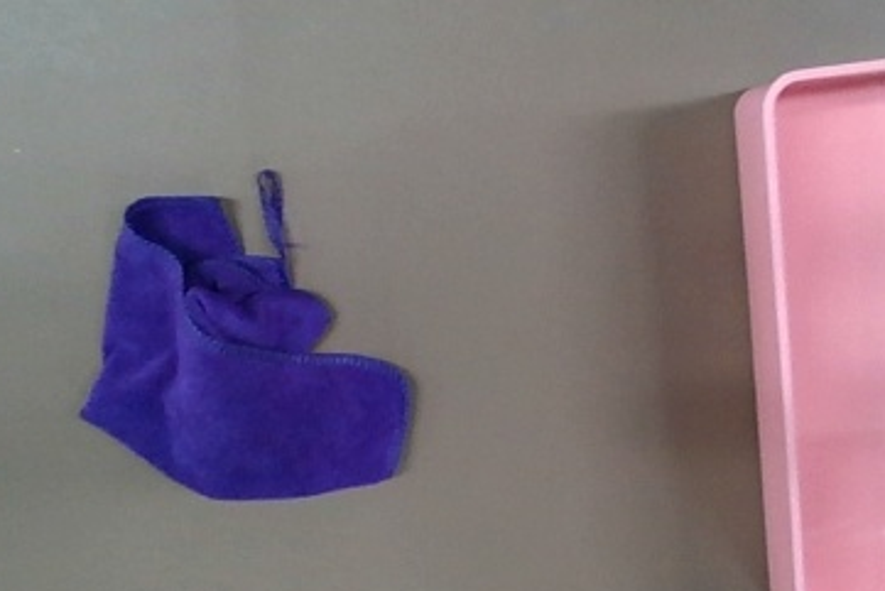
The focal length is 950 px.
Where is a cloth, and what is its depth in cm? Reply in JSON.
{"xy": [248, 376], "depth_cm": 49.5}
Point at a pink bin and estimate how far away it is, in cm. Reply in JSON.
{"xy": [775, 459], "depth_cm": 46.7}
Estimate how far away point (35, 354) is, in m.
0.522
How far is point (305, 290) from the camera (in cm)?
50.8
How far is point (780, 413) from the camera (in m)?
0.435
